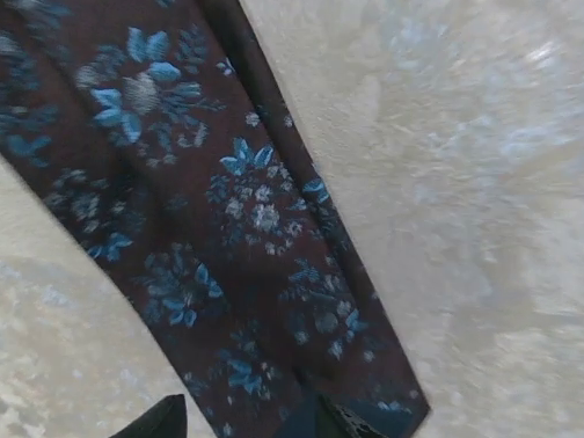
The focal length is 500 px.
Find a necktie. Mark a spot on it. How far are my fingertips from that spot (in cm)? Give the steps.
Where the fingertips would meet: at (249, 404), depth: about 14.6 cm
Necktie: at (116, 88), depth: about 13.0 cm
Forward = object depth - fingertip depth = 13.0 - 14.6 = -1.6 cm
Right of the fingertips: about -3.4 cm
Down from the fingertips: about -8.6 cm
Total distance = sqrt(forward^2 + right^2 + down^2) = sqrt((-1.6)^2 + (-3.4)^2 + (-8.6)^2) = 9.4 cm
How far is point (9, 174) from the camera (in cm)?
14.5
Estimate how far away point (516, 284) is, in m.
0.163
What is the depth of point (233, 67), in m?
0.129
